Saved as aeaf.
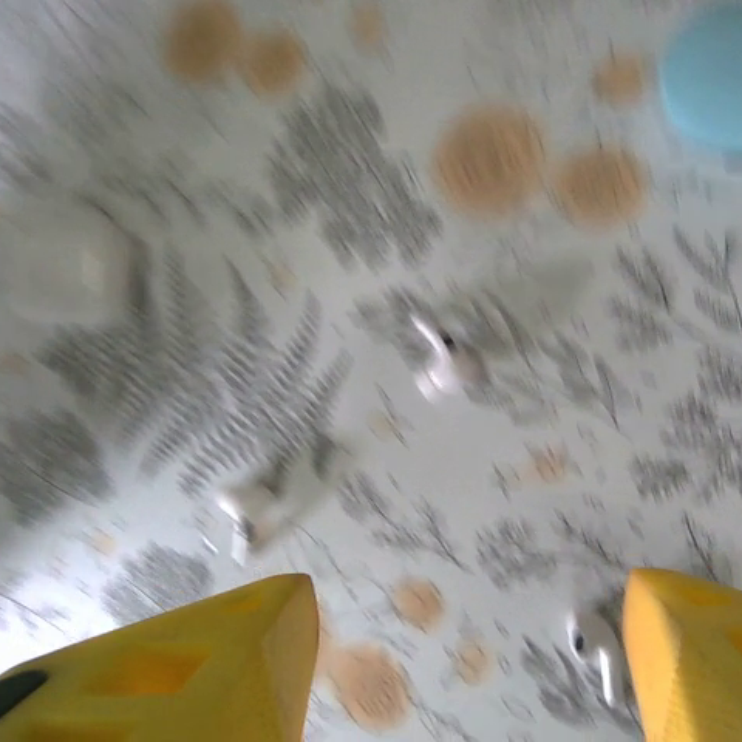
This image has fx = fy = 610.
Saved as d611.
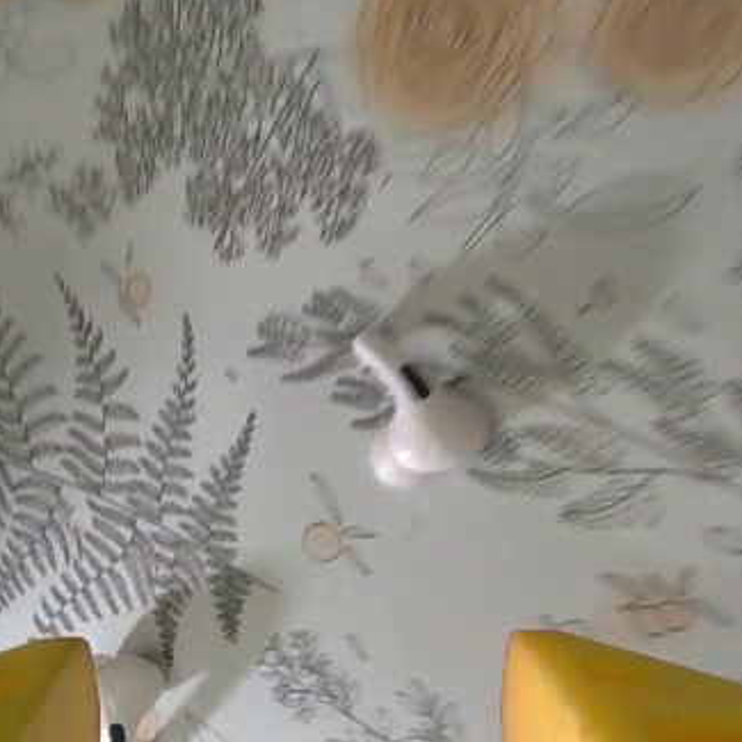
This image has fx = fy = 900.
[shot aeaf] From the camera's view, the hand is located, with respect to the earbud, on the left.
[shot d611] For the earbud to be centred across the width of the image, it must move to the right.
